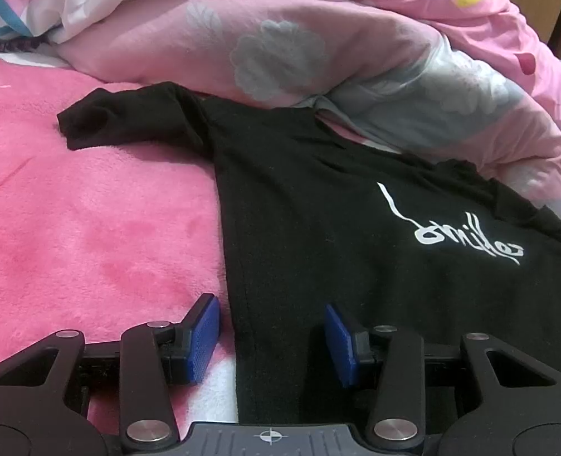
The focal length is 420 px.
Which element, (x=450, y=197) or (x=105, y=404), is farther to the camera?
(x=450, y=197)

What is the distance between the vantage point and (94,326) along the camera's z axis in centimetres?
11.8

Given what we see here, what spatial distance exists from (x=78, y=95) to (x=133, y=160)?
127 mm

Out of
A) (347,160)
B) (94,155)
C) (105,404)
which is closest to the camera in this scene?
(105,404)

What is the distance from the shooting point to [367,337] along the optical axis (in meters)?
0.107

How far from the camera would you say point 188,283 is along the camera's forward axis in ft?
0.518

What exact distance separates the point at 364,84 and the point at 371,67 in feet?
0.087

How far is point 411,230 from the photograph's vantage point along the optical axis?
0.976ft

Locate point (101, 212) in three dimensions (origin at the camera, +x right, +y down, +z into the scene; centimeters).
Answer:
(-7.9, -0.6, 17.1)

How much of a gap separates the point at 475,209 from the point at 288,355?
346 millimetres

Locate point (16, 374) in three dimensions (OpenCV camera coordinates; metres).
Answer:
(-0.056, 0.032, 0.072)

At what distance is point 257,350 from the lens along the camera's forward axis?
0.453 ft

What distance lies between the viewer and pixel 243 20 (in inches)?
14.19

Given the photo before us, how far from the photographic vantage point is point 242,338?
0.141 metres

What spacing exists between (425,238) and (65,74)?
1.115 ft

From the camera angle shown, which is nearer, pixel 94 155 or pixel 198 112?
pixel 94 155

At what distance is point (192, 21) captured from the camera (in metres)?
0.346

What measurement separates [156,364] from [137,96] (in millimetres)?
190

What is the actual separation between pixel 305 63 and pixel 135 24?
0.184 m

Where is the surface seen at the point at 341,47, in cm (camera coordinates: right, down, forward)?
(6.7, -19.5, 41.8)

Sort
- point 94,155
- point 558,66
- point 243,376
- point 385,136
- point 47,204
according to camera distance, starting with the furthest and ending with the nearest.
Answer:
point 558,66, point 385,136, point 94,155, point 47,204, point 243,376

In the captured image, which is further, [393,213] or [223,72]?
[223,72]

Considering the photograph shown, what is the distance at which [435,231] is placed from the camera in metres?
0.314
